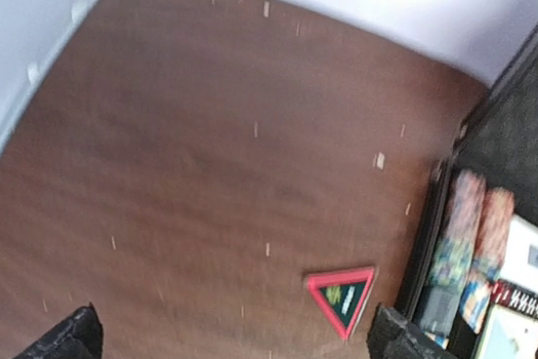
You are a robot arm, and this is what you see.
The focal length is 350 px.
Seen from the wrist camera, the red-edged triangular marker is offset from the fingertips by 92mm to the right.
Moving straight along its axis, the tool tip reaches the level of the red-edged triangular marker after 137mm.
